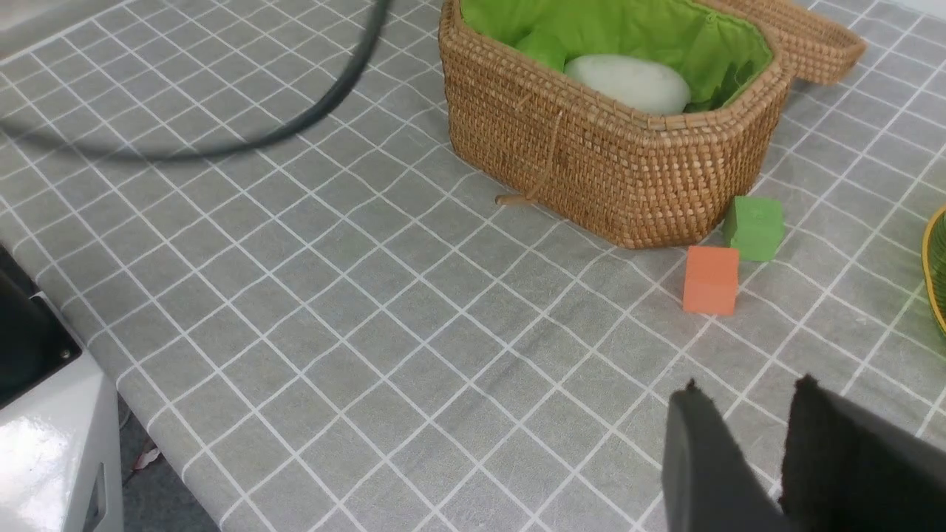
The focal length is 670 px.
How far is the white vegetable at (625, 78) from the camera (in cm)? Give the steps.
Actual size ≈ 10.6 cm
Endpoints: (571, 61), (689, 100)
Apparent size = sqrt((689 - 571)^2 + (100 - 61)^2) = 124 px
Distance = focal length * actual size / apparent size = 670 * 10.6 / 124 = 57.3 cm
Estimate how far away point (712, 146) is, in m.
0.45
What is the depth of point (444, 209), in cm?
58.0
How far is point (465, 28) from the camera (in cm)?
51.9
